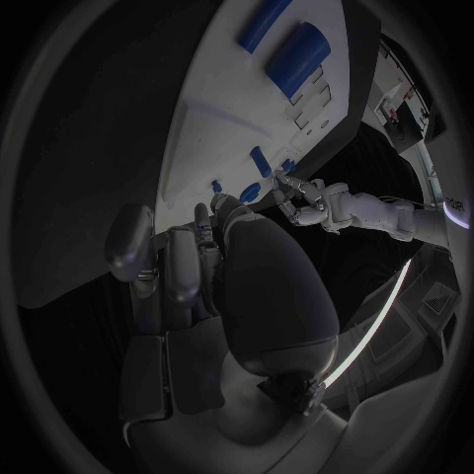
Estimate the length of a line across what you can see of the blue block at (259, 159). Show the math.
Real size ≈ 3.6 cm
Opposite edges: (253, 149), (268, 175)
Size in the image = √((268 − 253)² + (175 − 149)²) = 30 px
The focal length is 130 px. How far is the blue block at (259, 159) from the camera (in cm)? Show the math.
Depth = focal length × real size / size in the image = 130 × 3.6 / 30 = 15.6 cm
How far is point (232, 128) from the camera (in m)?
0.121
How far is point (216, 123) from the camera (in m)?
0.105
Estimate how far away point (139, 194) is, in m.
0.137
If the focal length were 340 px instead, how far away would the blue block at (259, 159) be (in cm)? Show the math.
Depth = focal length × real size / size in the image = 340 × 3.6 / 30 = 40.8 cm
